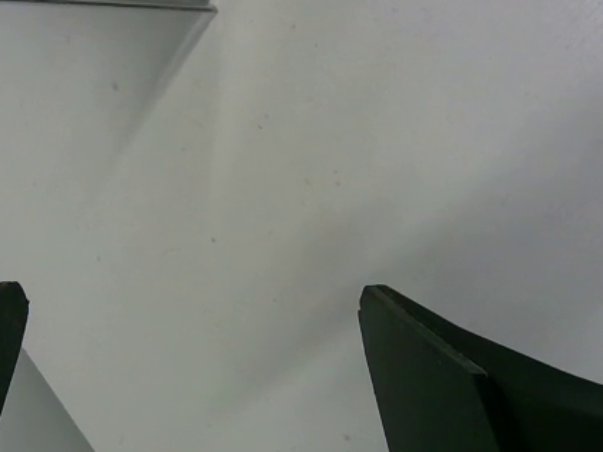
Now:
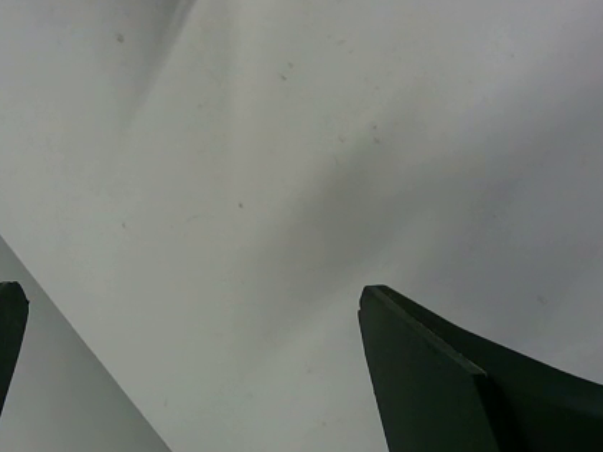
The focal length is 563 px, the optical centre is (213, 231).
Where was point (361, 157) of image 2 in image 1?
[323, 198]
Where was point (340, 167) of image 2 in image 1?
[306, 206]
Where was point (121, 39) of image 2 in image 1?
[116, 87]
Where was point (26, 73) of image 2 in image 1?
[20, 113]
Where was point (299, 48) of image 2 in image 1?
[275, 102]
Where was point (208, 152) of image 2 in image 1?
[187, 191]
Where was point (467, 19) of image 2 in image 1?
[414, 86]
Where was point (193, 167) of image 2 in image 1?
[172, 204]
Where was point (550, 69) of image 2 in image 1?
[478, 129]
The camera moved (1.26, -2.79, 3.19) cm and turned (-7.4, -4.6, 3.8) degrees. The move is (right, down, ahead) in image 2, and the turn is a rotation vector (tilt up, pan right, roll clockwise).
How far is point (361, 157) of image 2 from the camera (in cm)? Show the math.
Match in image 1: (323, 198)
Lens distortion: small
With the camera's turn undone = (323, 198) rotated by (7.4, 4.6, -3.8) degrees = (368, 114)
Disparity in y = 114 - 157 = -43 px
Pixels from centre = 114 - 231 = -117 px
Depth = (focal length · move down - pixels from centre · move ahead) / disparity = (563 · (-2.79) - (-117) · 3.19) / (-43) = (-1570.77 - (-373.23)) / (-43) = -1197.54 / (-43) = 27.8 cm
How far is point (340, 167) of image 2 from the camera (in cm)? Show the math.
Match in image 1: (306, 206)
Lens distortion: small
With the camera's turn undone = (306, 206) rotated by (7.4, 4.6, -3.8) degrees = (351, 123)
Disparity in y = 123 - 167 = -44 px
Pixels from centre = 123 - 231 = -108 px
Depth = (focal length · move down - pixels from centre · move ahead) / disparity = (563 · (-2.79) - (-108) · 3.19) / (-44) = (-1570.77 - (-344.52)) / (-44) = -1226.25 / (-44) = 27.9 cm
